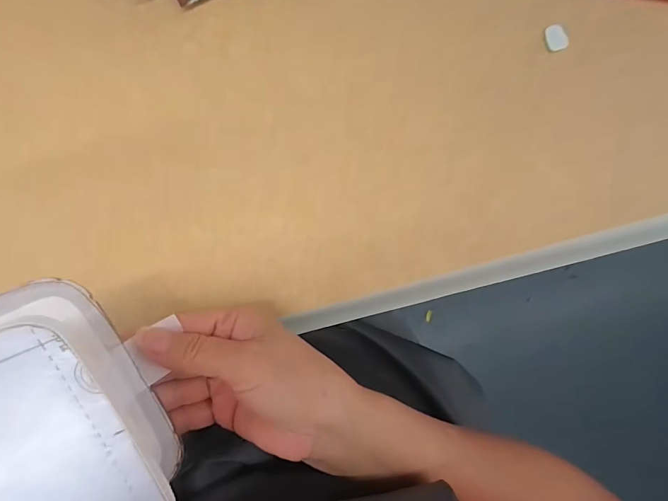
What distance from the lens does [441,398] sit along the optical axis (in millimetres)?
380

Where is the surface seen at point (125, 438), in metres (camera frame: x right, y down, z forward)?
(-0.088, 0.079, 0.160)

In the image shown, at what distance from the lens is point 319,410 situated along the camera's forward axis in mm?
213

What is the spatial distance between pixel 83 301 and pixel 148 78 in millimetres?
171

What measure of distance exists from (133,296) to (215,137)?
0.130 meters

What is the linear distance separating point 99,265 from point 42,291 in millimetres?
97

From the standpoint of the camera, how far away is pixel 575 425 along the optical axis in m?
1.409

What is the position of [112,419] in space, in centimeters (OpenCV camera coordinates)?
(-9.2, 7.0, 15.7)

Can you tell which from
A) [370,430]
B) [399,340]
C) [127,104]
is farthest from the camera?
[399,340]

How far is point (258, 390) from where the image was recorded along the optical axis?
205mm

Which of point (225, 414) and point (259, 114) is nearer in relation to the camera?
point (225, 414)

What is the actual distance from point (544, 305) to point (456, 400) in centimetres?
57.4

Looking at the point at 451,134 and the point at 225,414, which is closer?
the point at 225,414

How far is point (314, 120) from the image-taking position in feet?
0.924

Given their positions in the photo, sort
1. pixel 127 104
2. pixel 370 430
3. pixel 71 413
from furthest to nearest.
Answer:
pixel 127 104
pixel 370 430
pixel 71 413

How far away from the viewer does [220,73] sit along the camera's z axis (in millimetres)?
280

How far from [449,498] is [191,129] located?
27.9 centimetres

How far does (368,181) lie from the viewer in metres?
0.283

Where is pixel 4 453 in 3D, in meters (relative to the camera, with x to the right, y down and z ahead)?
(-0.131, 0.080, 0.146)

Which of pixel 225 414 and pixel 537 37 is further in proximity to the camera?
pixel 537 37

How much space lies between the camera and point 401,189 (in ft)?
0.930

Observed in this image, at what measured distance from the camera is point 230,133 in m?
0.282

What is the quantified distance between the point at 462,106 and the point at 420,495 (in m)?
0.245
